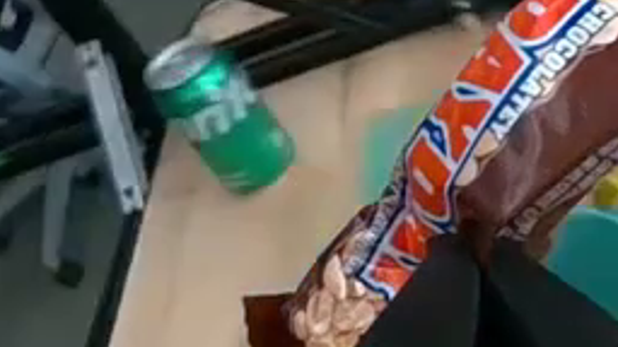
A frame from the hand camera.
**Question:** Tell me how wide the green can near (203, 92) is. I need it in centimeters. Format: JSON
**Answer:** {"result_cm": 6.0}

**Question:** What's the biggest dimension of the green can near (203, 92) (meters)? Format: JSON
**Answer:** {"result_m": 0.130}

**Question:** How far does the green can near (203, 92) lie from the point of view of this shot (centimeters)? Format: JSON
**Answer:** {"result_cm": 55.5}

